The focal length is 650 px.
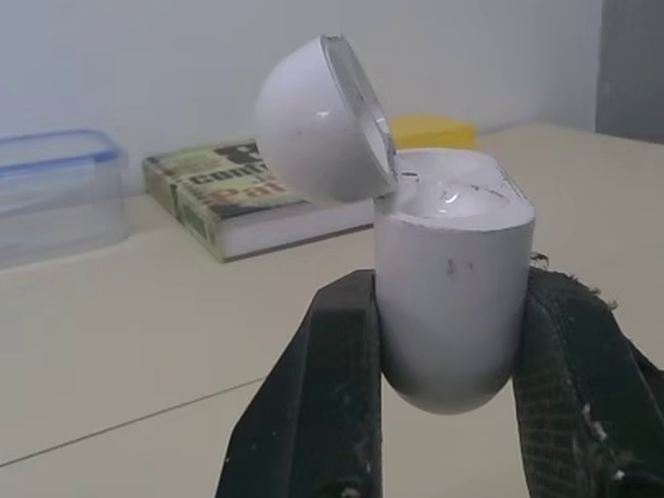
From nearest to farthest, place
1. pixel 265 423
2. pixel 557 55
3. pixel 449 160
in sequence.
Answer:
1. pixel 265 423
2. pixel 449 160
3. pixel 557 55

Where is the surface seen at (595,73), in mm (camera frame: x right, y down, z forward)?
(370, -247, 873)

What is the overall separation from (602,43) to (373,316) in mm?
905

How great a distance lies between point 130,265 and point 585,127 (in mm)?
685

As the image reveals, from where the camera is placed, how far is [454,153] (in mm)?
89

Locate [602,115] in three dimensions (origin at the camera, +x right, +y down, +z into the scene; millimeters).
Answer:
(384, -189, 884)

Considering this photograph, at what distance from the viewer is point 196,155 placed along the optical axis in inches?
24.83

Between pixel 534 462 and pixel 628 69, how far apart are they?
879mm

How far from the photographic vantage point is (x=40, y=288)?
1.448 feet

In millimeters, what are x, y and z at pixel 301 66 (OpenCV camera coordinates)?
(-3, -21, 75)

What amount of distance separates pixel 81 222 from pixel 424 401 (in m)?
0.456

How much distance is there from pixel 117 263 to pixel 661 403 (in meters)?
0.448

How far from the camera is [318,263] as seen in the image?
44.2cm

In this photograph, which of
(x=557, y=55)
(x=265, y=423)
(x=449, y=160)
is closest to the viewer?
(x=265, y=423)

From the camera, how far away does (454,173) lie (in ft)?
0.278

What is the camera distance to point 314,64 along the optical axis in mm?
74

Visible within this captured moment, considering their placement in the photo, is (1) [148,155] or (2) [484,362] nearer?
(2) [484,362]

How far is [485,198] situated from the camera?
80mm

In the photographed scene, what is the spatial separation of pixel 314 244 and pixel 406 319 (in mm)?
402

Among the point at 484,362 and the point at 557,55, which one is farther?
the point at 557,55

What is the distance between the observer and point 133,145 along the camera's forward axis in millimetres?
628

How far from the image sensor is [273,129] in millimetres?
76
